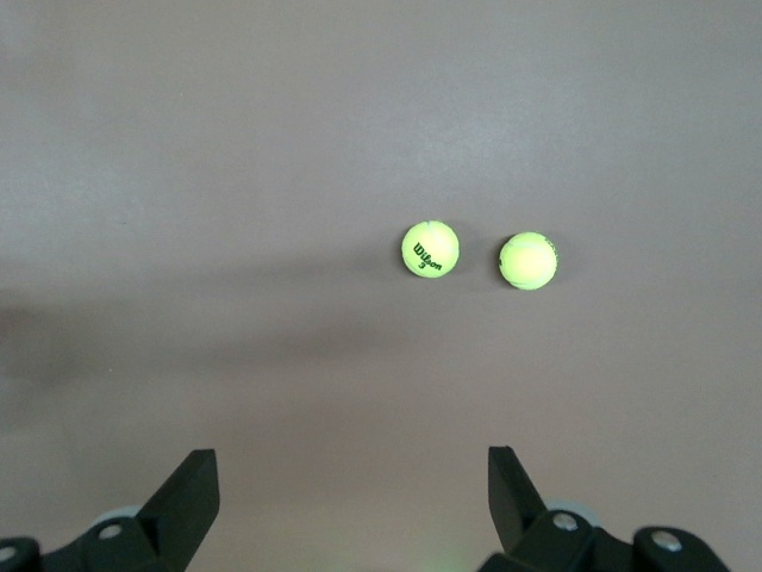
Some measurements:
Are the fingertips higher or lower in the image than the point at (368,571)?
The fingertips are higher in the image.
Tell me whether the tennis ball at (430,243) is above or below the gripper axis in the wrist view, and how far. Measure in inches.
Looking through the wrist camera, the vertical separation between the gripper's forward line and the tennis ball at (430,243) is 2.7 in up.
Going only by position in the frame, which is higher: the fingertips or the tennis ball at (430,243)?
In the frame, the tennis ball at (430,243) appears higher than the fingertips.
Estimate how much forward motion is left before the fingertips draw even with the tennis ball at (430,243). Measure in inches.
Counting only the direction the gripper points, the tennis ball at (430,243) is ahead of the jaw tips by 14.4 in.
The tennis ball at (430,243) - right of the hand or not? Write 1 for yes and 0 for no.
1
